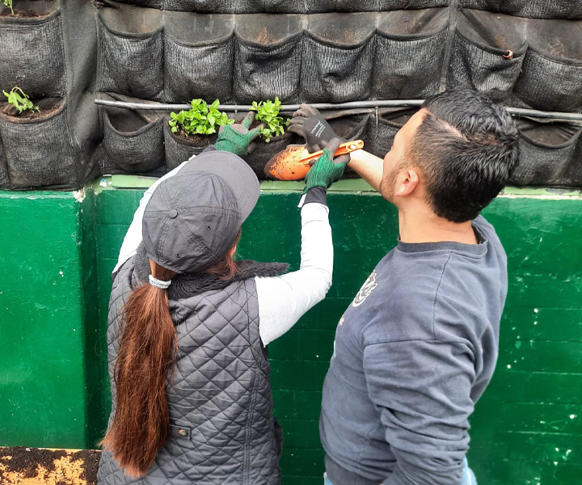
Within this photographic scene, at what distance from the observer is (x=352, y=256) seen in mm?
2725

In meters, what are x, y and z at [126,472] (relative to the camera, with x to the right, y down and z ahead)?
(-0.59, 0.82, 1.95)

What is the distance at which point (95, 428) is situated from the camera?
9.77 ft

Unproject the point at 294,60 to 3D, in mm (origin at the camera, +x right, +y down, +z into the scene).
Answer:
(15, -767, 2301)

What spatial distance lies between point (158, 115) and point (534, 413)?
98.8 inches

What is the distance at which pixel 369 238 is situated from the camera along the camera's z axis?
8.84 feet

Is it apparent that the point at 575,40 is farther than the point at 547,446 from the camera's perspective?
No

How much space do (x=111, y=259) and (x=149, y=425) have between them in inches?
46.5

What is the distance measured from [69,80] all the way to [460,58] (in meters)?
1.66

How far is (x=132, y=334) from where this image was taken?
1.76m

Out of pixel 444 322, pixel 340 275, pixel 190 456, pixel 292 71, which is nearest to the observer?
pixel 444 322

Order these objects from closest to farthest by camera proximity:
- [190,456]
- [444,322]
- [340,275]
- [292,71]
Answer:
[444,322], [190,456], [292,71], [340,275]

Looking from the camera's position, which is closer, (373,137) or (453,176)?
(453,176)

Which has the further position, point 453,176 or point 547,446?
point 547,446

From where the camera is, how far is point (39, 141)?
2.34 meters

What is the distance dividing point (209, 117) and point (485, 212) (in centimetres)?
138

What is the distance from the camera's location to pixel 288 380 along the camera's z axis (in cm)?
298

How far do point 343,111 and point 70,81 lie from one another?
1.18 metres

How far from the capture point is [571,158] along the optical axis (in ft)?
8.43

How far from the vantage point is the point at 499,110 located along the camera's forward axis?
60.5 inches

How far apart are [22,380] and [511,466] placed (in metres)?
2.73

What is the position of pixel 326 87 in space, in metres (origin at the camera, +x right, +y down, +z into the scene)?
(0.15, -0.66, 2.33)

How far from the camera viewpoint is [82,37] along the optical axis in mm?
2332
